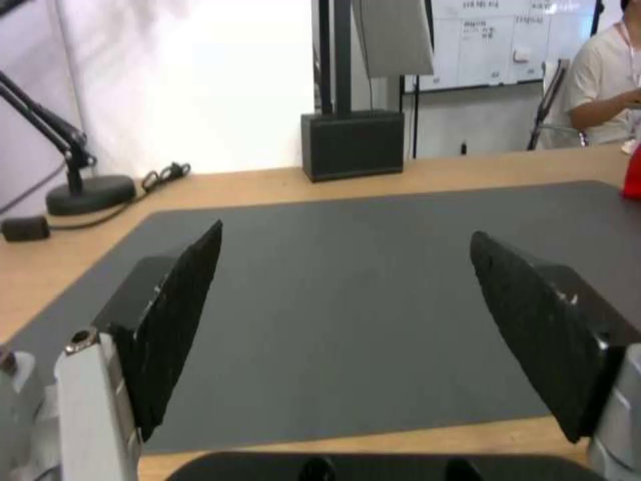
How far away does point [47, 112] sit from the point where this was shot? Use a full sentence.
Point [47, 112] has a depth from the camera of 58.1cm.
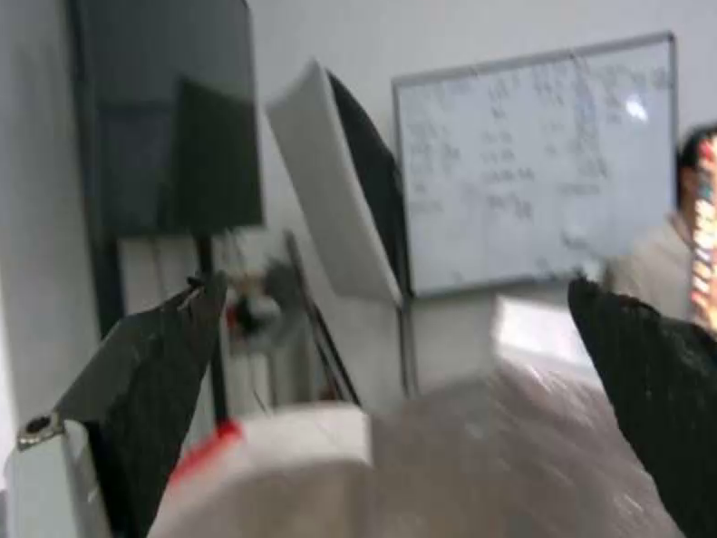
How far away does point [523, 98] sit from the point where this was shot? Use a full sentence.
Point [523, 98] has a depth from the camera of 254.2cm.
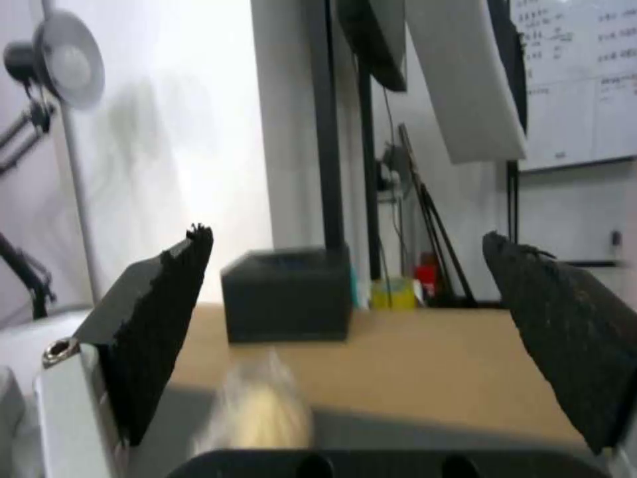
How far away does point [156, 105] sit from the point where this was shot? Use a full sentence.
Point [156, 105] has a depth from the camera of 71.7cm.
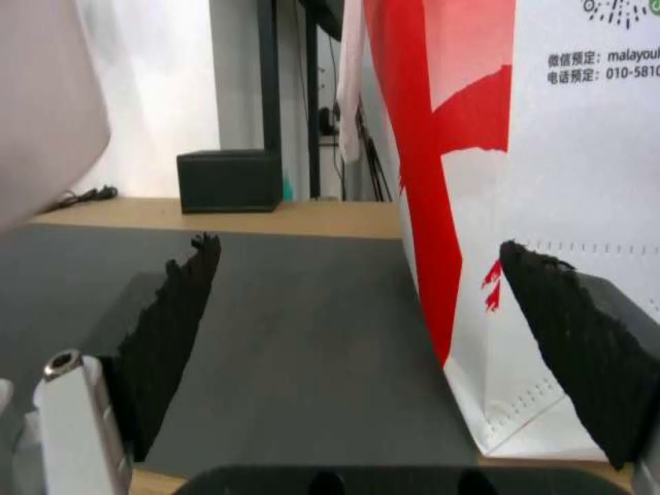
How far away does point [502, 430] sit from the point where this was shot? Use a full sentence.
Point [502, 430] has a depth from the camera of 21.0cm.
